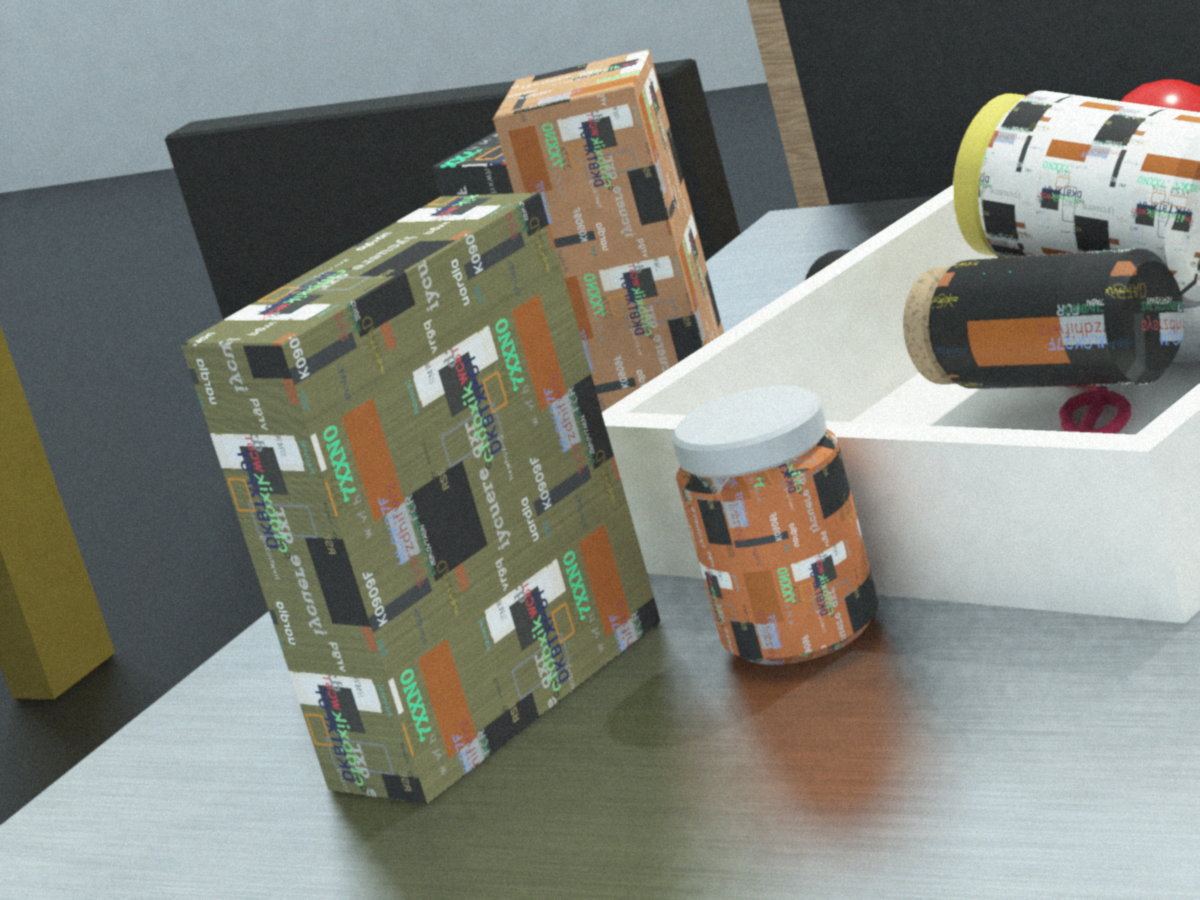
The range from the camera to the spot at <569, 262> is 1.44m.
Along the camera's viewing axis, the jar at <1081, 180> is 1.37m out.
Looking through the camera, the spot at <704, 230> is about 3.41m away.
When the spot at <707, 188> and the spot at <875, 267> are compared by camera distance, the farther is the spot at <707, 188>.
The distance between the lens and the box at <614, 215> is 1.43m.
